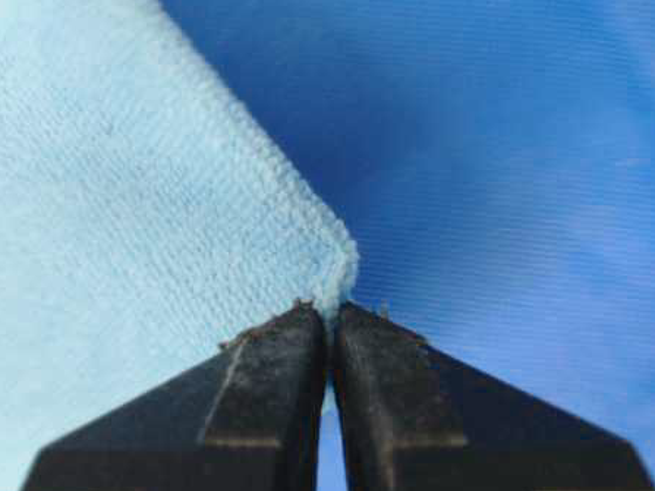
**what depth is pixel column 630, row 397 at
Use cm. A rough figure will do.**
20 cm.

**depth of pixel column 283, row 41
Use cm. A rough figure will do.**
20 cm.

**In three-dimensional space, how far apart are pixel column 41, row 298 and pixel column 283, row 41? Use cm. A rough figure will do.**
7 cm.

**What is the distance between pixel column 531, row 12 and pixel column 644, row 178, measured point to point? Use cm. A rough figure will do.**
4 cm.

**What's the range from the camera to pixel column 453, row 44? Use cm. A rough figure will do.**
20 cm.

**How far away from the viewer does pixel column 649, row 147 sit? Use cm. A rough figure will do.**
20 cm.

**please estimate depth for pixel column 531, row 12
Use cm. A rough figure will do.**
20 cm.

